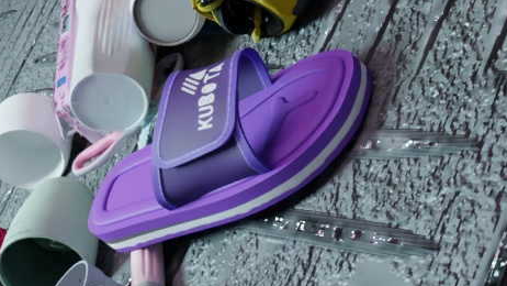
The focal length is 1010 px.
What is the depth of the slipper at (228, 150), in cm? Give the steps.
Opposite edges: (98, 187), (369, 90)
Physical size across the view ≈ 21.1 cm
Size in the image = sqrt((369 - 98)^2 + (187 - 90)^2) = 288 px
Distance = focal length * physical size / size in the image = 1010 * 21.1 / 288 = 74.0 cm
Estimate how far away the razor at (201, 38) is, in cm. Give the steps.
Opposite edges: (157, 50), (221, 27)
Physical size across the view ≈ 6.6 cm
Size in the image = sqrt((221 - 157)^2 + (50 - 27)^2) = 68 px
Distance = focal length * physical size / size in the image = 1010 * 6.6 / 68 = 98.0 cm
